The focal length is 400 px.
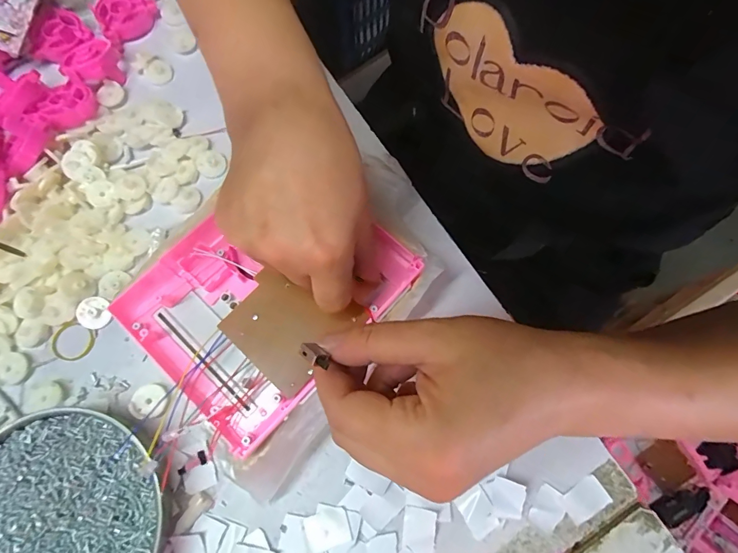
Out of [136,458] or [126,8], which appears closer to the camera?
[136,458]

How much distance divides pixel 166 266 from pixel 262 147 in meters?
0.124

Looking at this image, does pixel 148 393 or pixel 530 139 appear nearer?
pixel 530 139

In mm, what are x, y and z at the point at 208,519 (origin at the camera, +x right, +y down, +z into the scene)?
(-104, 157, 258)

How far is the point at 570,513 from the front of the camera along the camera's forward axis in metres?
0.258

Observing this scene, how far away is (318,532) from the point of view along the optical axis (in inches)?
10.01

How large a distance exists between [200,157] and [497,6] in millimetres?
249

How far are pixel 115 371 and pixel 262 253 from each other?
0.593 feet

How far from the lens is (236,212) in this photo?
0.202 meters

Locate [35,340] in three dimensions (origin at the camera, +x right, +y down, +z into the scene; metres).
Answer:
(-0.243, 0.046, 0.290)

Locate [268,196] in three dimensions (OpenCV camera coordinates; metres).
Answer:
(-0.049, -0.039, 0.194)

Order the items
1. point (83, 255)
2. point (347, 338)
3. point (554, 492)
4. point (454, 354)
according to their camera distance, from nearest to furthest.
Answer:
point (454, 354) → point (347, 338) → point (554, 492) → point (83, 255)

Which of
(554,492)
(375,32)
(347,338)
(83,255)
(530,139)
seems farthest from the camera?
(375,32)

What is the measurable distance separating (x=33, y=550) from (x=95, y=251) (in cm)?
19.7

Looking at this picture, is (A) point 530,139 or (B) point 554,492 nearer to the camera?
(A) point 530,139

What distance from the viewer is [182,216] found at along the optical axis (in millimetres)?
318

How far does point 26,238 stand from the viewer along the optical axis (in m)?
0.306

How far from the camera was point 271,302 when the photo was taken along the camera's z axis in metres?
0.263

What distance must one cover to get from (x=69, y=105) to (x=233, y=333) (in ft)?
0.859

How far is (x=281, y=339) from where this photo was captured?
0.257 meters

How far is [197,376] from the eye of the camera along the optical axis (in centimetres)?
24.3

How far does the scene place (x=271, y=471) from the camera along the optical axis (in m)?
0.245

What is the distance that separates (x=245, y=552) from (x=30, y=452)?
15.2 centimetres
